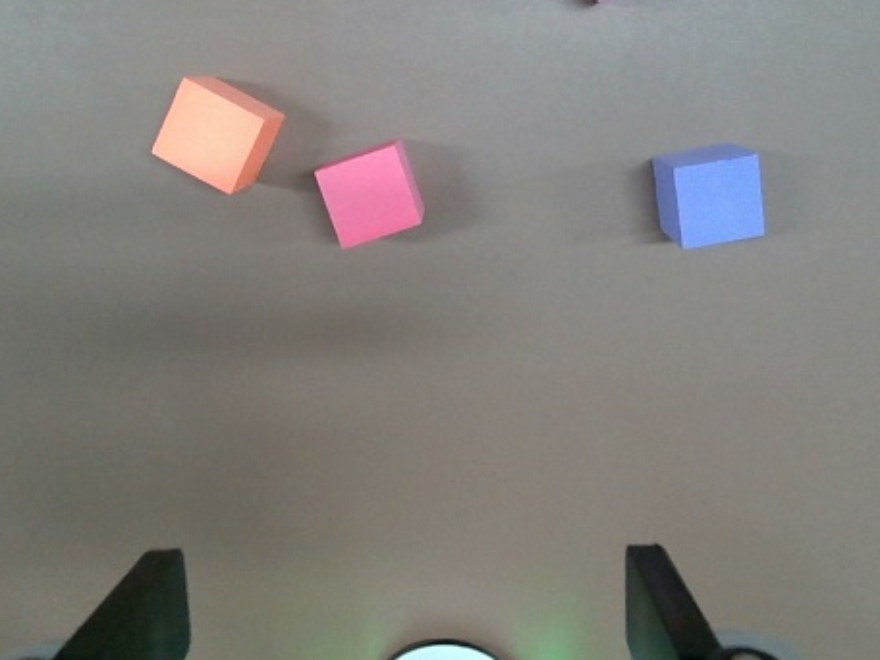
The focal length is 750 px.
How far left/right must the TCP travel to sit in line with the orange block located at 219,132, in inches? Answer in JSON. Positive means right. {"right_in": -5.9}
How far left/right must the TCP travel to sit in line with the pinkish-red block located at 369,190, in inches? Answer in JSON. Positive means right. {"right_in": -1.9}
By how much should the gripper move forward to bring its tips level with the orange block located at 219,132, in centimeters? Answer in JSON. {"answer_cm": 36.7}
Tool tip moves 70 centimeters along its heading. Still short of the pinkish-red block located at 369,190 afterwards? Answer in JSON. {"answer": false}
